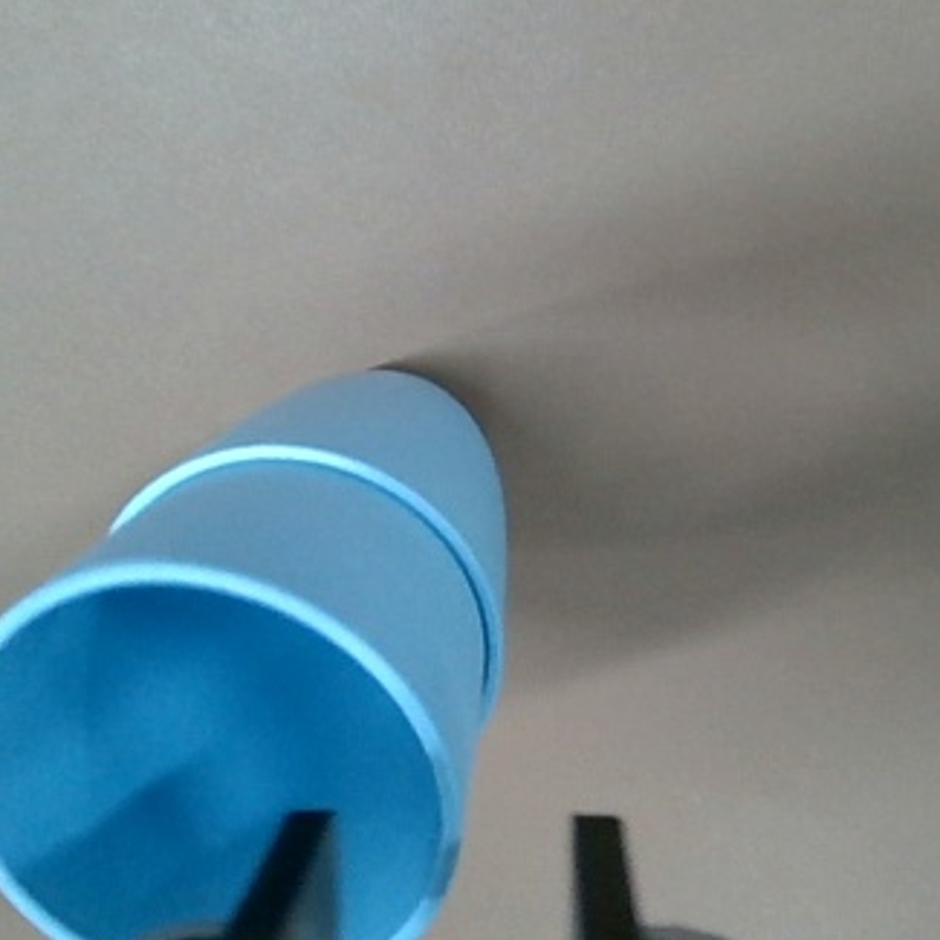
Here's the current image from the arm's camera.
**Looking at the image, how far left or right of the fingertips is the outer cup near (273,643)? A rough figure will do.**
left 41mm

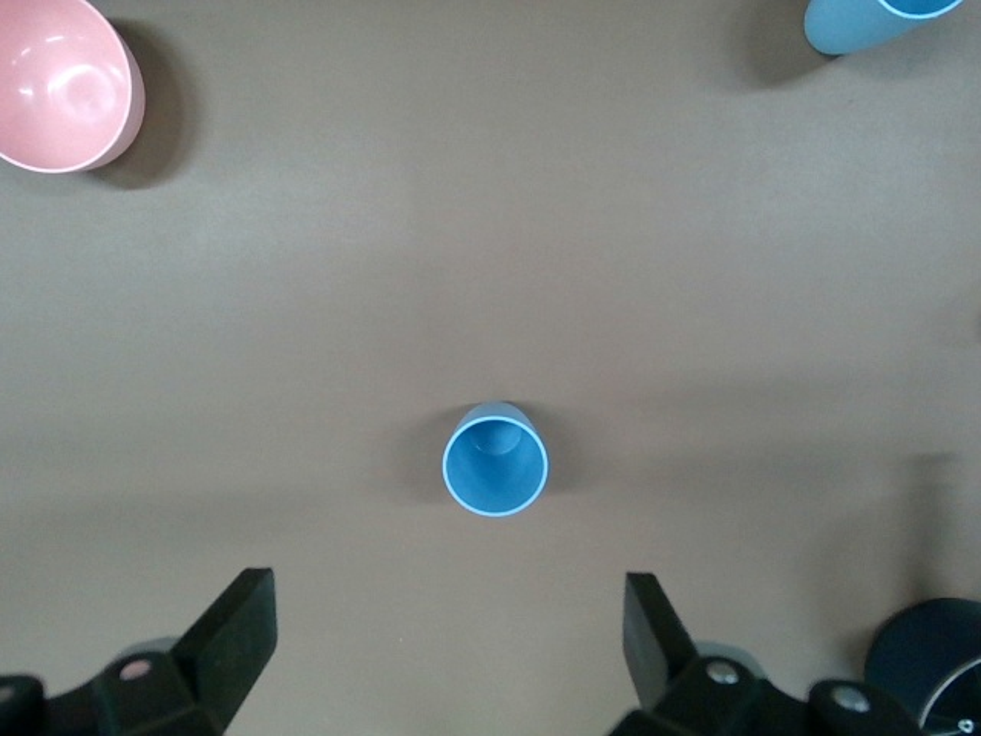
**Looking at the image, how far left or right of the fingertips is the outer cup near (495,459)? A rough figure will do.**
right 16mm

